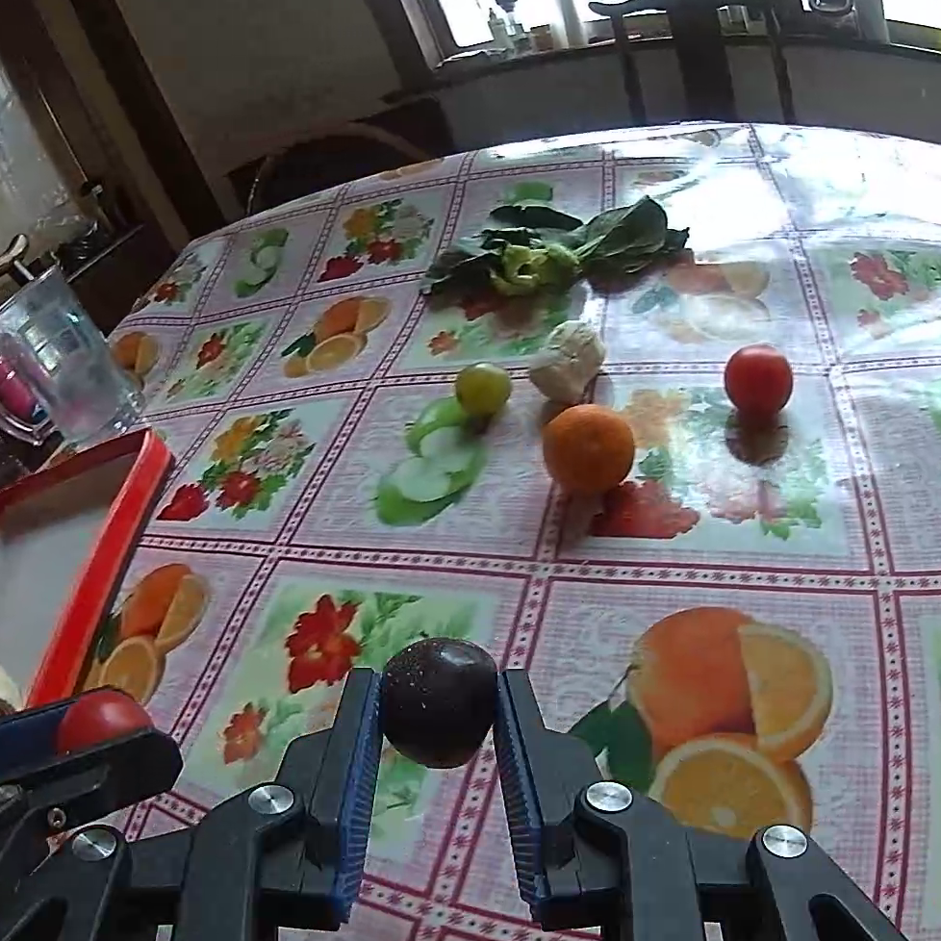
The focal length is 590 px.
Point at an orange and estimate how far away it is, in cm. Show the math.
Location: (586, 446)
Edge pixels: (543, 449), (634, 449)
Size in pixels = 634 − 543 = 91 px
Physical size ≈ 3.5 cm
Distance from the camera = focal length × physical size ÷ size in pixels = 590 × 3.5 ÷ 91 = 22.7 cm
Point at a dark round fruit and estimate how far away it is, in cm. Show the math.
Location: (436, 685)
Edge pixels: (430, 767), (444, 637)
Size in pixels = √((444 − 430)² + (767 − 637)²) = 131 px
Physical size ≈ 2.7 cm
Distance from the camera = focal length × physical size ÷ size in pixels = 590 × 2.7 ÷ 131 = 12.2 cm
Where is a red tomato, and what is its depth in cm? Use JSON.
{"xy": [756, 376], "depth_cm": 21.0}
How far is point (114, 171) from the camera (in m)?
1.30
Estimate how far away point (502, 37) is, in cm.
115.8
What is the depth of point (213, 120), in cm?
145.9
